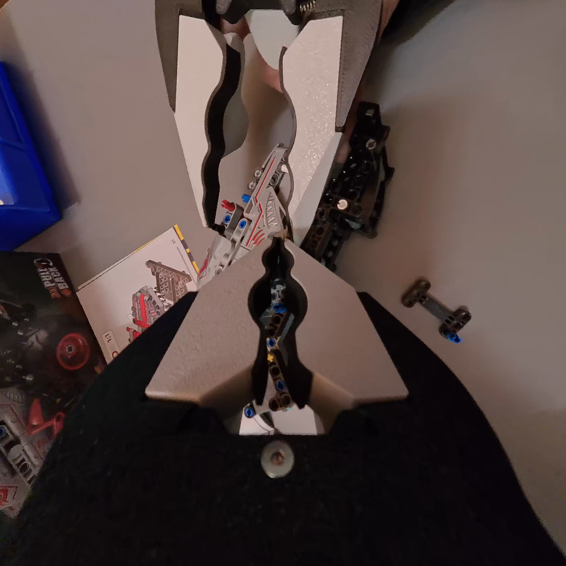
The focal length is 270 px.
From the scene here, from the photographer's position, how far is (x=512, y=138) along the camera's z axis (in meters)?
0.179

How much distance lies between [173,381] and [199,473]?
0.024m

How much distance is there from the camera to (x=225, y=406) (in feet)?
0.225

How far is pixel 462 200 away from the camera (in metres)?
0.189

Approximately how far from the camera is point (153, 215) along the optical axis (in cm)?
24.5

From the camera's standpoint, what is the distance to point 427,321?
0.655 ft

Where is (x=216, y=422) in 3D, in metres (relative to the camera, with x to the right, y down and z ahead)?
(-0.014, 0.030, 0.060)

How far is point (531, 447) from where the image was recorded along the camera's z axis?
190 mm

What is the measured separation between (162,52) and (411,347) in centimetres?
16.8

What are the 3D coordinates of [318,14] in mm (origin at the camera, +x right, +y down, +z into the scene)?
(14, -107, 104)

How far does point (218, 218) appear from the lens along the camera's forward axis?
0.740ft

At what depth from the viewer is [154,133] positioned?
240 millimetres

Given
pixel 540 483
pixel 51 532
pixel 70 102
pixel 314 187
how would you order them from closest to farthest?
pixel 51 532, pixel 314 187, pixel 540 483, pixel 70 102

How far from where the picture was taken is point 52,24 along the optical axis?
25.7 centimetres

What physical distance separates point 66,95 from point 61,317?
0.215 m

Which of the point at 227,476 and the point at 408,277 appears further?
the point at 408,277

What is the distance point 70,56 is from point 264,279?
0.332m

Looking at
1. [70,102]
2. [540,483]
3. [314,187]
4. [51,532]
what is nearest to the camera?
[51,532]

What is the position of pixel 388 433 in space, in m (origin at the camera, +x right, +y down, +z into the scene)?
(0.022, 0.031, 0.059)

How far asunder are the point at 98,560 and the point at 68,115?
1.153ft

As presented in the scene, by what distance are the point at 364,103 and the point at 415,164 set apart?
0.224 ft

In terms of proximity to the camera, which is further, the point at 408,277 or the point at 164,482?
the point at 408,277
